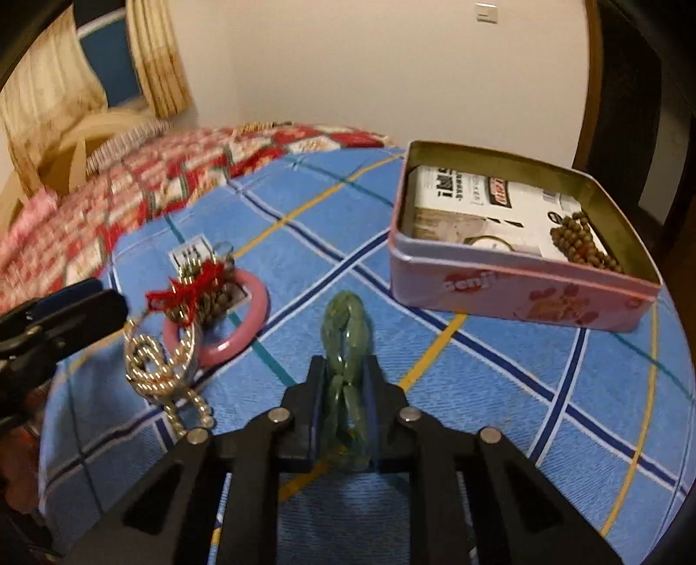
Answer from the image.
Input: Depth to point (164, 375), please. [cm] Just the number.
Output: 12.0
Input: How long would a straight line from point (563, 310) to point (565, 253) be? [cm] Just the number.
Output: 7.5
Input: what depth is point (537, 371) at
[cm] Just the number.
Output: 11.0
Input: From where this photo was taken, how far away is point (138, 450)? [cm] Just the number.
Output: 9.8
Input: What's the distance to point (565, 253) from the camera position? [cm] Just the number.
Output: 15.2
